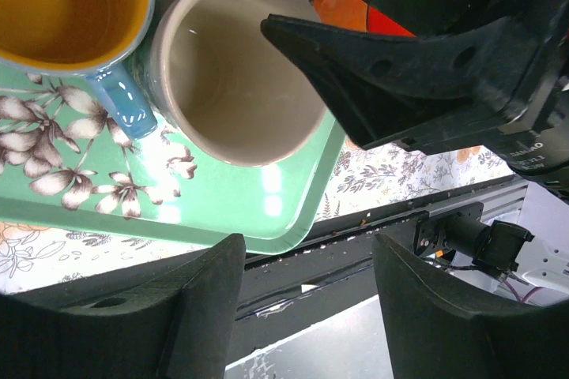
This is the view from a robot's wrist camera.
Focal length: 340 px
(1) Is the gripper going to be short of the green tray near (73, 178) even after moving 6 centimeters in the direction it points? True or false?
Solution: true
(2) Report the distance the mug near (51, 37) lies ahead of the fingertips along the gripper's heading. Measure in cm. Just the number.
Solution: 13.1
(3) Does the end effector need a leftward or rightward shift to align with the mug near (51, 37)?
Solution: left
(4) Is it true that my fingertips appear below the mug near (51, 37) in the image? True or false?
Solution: true
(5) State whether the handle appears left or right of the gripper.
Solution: left
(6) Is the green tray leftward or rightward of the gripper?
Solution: left
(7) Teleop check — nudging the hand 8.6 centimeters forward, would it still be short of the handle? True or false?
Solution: false
